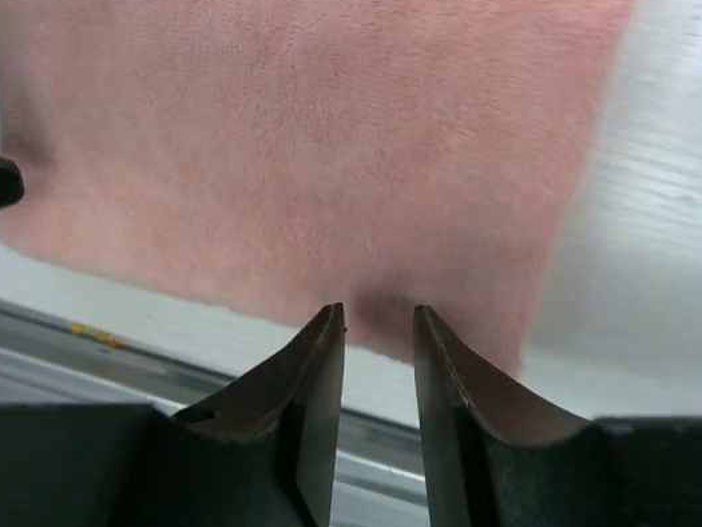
**Question:** In this picture, how far from the camera is the towel seen at 306,102? No need to be exact.
**Answer:** 143 mm.

**Question:** How far do you reckon the point at 233,224 is from the towel seen at 306,102? No need to be exact.
**Answer:** 47 mm.

**Question:** What is the distance between the camera and the point at 211,121? No need to be exact.
**Answer:** 154 mm.

**Question:** How far back from the lens is the point at 4,298? No need to be exact.
**Answer:** 241 mm.

